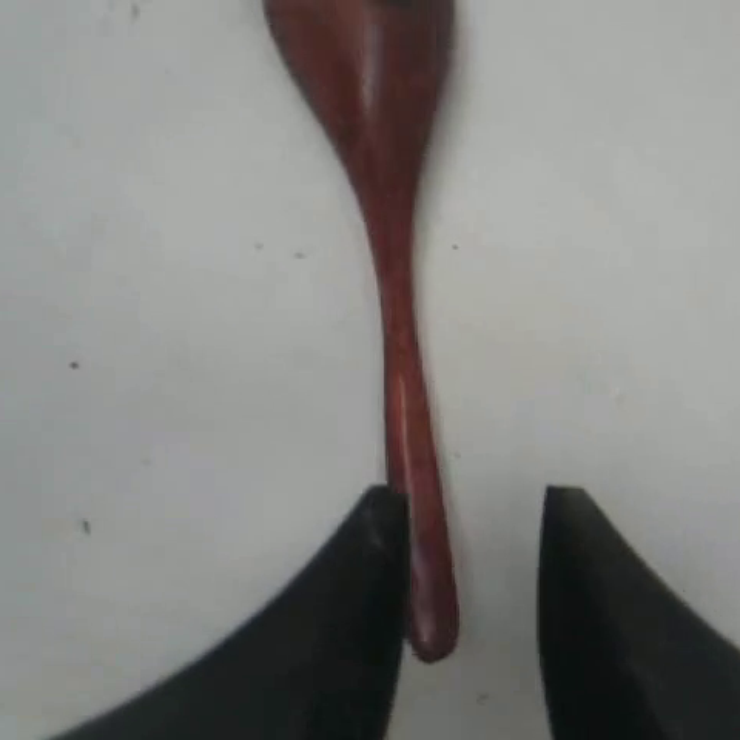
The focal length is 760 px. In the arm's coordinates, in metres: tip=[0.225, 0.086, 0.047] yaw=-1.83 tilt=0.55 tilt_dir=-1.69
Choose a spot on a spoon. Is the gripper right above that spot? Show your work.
Spoon: at (367, 60)
Spot straight below the gripper: (331, 410)
Gap right in the image ≈ 0.001 m
Gap up in the image ≈ 0.073 m
Image right, in the arm's axes = (cos(yaw), sin(yaw)) = (cos(-1.83), sin(-1.83)) = (-0.256, -0.967)
Image up, in the arm's axes = (-sin(yaw), cos(yaw)) = (0.967, -0.256)
Move = gap right × image right + gap up × image up = 0.001 × (-0.256, -0.967) + 0.073 × (0.967, -0.256) = (0.070, -0.020) m
Goal = tip + move = (0.225, 0.086) + (0.070, -0.020) = (0.295, 0.066) m
Distance to move = √(0.070² + (-0.020)²) = 0.073 m
Lined up (within 0.02 m)? 0.073 ≥ 0.02, so no
